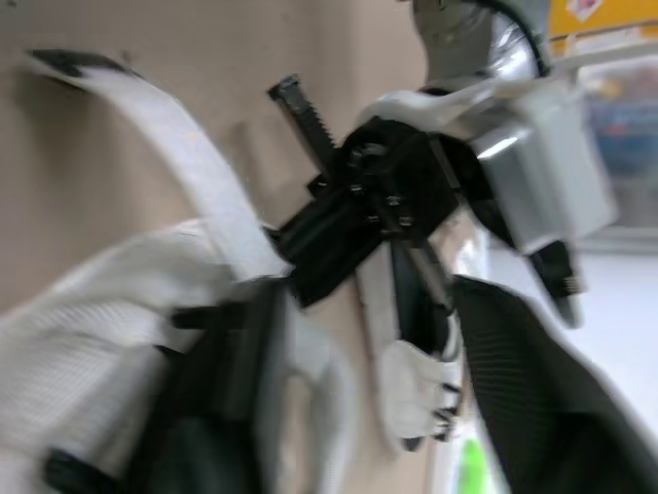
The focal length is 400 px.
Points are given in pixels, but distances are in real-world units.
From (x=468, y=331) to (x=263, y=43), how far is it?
0.161 metres

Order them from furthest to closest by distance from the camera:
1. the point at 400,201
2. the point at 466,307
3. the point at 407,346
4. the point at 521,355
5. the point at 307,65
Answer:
the point at 407,346 > the point at 307,65 > the point at 400,201 > the point at 466,307 > the point at 521,355

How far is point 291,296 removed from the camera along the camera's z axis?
94 mm

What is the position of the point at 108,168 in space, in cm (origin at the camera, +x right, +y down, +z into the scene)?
(-6.8, -2.5, 12.3)

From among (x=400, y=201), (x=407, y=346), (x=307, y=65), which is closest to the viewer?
(x=400, y=201)

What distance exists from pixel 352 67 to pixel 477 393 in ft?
0.774

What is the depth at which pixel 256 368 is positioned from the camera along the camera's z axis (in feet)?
0.212

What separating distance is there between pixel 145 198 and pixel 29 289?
0.044 m

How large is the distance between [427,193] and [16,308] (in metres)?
0.129

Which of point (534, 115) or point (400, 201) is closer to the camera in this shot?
point (534, 115)

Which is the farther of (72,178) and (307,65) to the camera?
(307,65)

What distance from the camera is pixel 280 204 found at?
203 millimetres

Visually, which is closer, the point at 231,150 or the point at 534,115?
the point at 534,115

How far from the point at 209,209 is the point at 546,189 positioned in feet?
0.301

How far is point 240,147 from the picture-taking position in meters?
0.176

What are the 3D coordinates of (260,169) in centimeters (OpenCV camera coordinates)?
(-3.3, -3.8, 18.9)

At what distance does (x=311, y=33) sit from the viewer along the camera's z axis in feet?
0.721

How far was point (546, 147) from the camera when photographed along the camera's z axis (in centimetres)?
10.3

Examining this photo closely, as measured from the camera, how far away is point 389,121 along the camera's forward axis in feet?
0.519

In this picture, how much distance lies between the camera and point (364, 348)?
30.5 centimetres

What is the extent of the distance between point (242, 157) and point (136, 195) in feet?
0.190

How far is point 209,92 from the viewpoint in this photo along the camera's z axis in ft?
0.519

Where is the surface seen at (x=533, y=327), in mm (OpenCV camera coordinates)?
(39, 15, 75)
